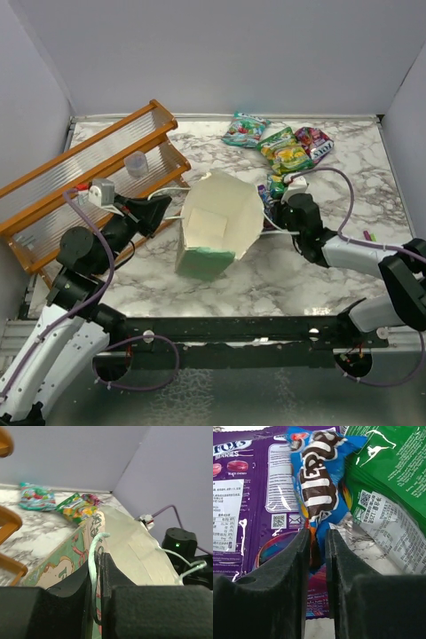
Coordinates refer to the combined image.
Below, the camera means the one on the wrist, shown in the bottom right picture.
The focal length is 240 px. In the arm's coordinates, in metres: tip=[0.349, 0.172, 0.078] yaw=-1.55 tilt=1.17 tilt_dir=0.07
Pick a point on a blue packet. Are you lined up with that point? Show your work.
Blue packet: pixel (319, 478)
Going straight down, the gripper lands at: (318, 533)
Gap right in the picture ≈ 0.001 m
Gap up in the picture ≈ 0.036 m
Picture right, in the arm's axes = (cos(yaw), sin(yaw)) = (cos(-1.55), sin(-1.55)) = (0.021, -1.000)
Picture up, in the arm's axes = (-sin(yaw), cos(yaw)) = (1.000, 0.021)
Move = gap right × picture right + gap up × picture up = 0.001 × (0.021, -1.000) + 0.036 × (1.000, 0.021) = (0.036, 0.000) m
New position = tip + move = (0.349, 0.172) + (0.036, 0.000) = (0.385, 0.172) m
Distance to move = √(0.036² + 0.000²) = 0.036 m
Lined up (within 0.02 m)? 0.036 ≥ 0.02, so no
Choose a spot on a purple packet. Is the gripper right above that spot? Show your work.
Purple packet: pixel (245, 495)
Going straight down, the gripper lands at: (318, 533)
Gap right in the picture ≈ -0.062 m
Gap up in the picture ≈ 0.036 m
Picture right, in the arm's axes = (cos(yaw), sin(yaw)) = (cos(-1.55), sin(-1.55)) = (0.021, -1.000)
Picture up, in the arm's axes = (-sin(yaw), cos(yaw)) = (1.000, 0.021)
Move = gap right × picture right + gap up × picture up = -0.062 × (0.021, -1.000) + 0.036 × (1.000, 0.021) = (0.035, 0.063) m
New position = tip + move = (0.349, 0.172) + (0.035, 0.063) = (0.384, 0.235) m
Distance to move = √(0.035² + 0.063²) = 0.072 m
Lined up (within 0.02 m)? 0.072 ≥ 0.02, so no
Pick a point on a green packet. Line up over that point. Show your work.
Green packet: pixel (420, 472)
Going straight down, the gripper lands at: (318, 533)
Gap right in the picture ≈ 0.066 m
Gap up in the picture ≈ 0.038 m
Picture right, in the arm's axes = (cos(yaw), sin(yaw)) = (cos(-1.55), sin(-1.55)) = (0.021, -1.000)
Picture up, in the arm's axes = (-sin(yaw), cos(yaw)) = (1.000, 0.021)
Move = gap right × picture right + gap up × picture up = 0.066 × (0.021, -1.000) + 0.038 × (1.000, 0.021) = (0.039, -0.065) m
New position = tip + move = (0.349, 0.172) + (0.039, -0.065) = (0.388, 0.107) m
Distance to move = √(0.039² + (-0.065)²) = 0.076 m
Already lined up (within 0.02 m)? 0.076 ≥ 0.02, so no
